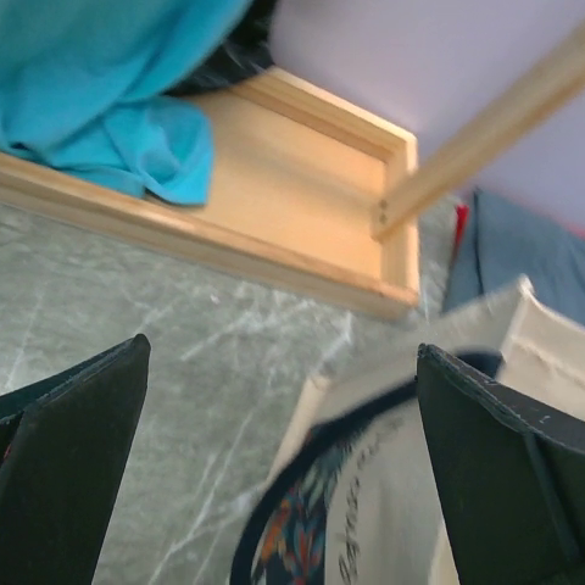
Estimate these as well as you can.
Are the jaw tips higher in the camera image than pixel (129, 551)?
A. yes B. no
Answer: A. yes
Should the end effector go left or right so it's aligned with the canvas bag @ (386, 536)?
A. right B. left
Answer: A. right
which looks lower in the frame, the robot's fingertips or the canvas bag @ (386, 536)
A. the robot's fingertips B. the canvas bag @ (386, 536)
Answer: B. the canvas bag @ (386, 536)
